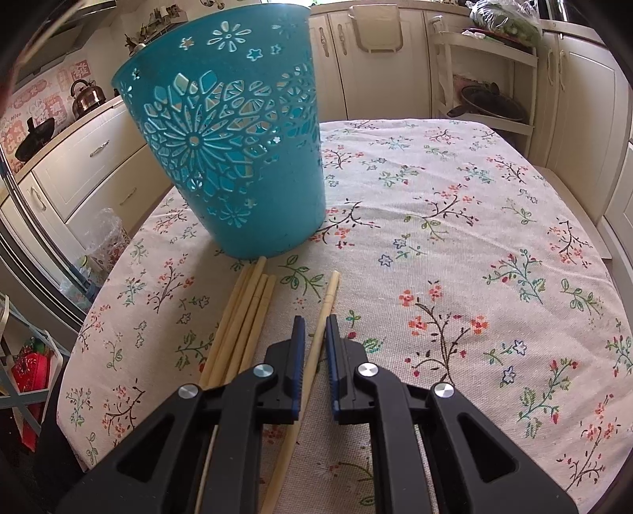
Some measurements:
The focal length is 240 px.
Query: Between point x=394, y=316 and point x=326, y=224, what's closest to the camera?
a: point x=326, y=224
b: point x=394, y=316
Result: b: point x=394, y=316
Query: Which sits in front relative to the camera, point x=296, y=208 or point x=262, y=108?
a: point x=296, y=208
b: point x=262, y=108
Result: b: point x=262, y=108
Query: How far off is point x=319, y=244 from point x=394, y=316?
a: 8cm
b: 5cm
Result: a: 8cm
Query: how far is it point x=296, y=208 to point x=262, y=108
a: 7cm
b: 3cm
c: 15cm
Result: a: 7cm
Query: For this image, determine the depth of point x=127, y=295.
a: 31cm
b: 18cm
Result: b: 18cm
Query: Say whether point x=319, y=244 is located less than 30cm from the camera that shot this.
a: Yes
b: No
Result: a: Yes
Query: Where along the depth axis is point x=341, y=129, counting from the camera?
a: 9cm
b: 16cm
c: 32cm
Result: c: 32cm
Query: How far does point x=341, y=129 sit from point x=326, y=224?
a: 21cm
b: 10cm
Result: a: 21cm
